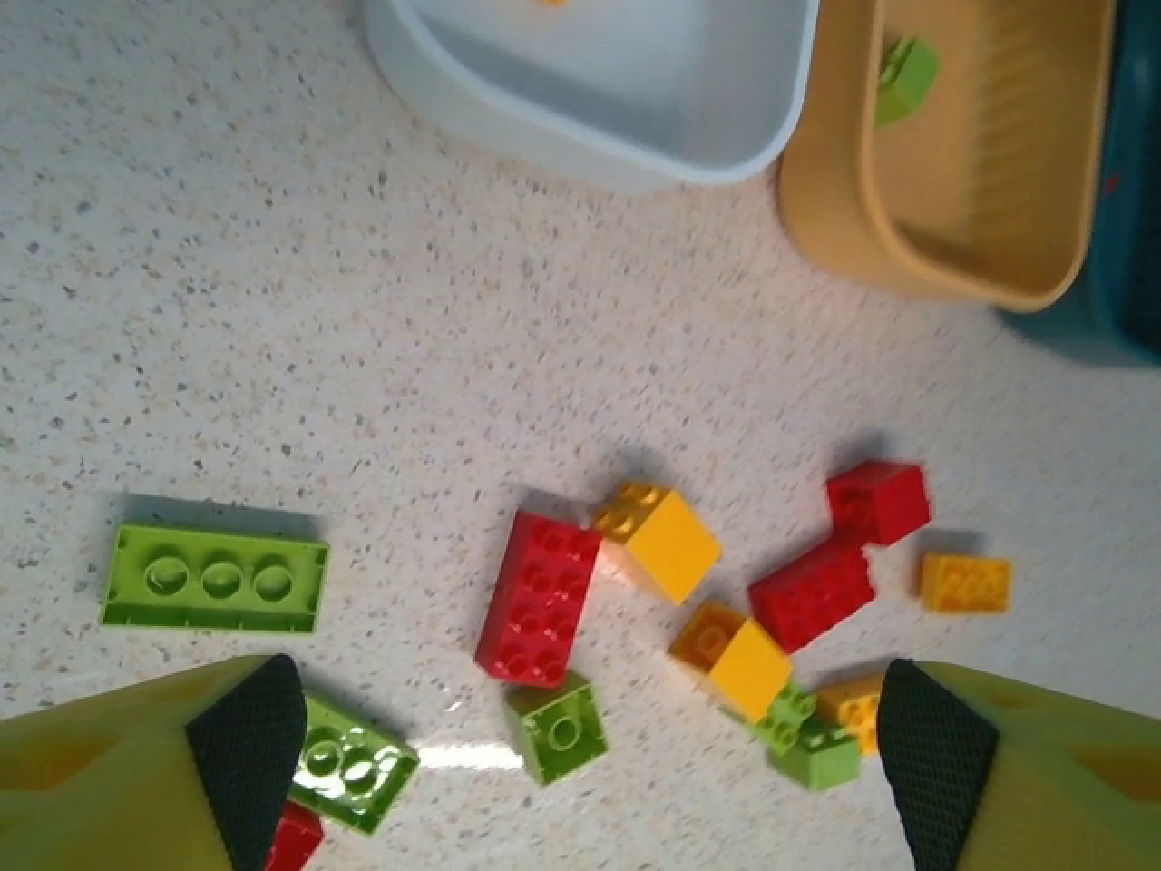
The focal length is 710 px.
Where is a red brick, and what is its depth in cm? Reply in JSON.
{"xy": [539, 596], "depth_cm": 27.3}
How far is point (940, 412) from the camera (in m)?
0.406
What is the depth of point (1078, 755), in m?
0.067
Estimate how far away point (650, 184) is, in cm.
26.1
